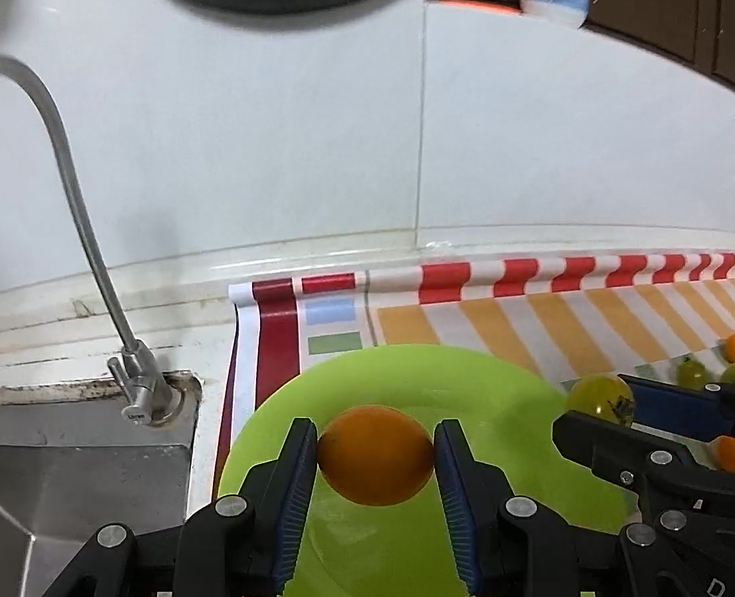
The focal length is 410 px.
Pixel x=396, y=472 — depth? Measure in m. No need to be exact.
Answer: The camera sees pixel x=396, y=472 at a depth of 0.11 m.
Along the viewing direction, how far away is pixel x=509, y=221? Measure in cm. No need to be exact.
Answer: Pixel x=509, y=221 sits 35 cm from the camera.
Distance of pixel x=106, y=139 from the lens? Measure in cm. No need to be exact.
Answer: The camera sees pixel x=106, y=139 at a depth of 25 cm.
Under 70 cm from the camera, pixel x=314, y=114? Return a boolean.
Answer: true
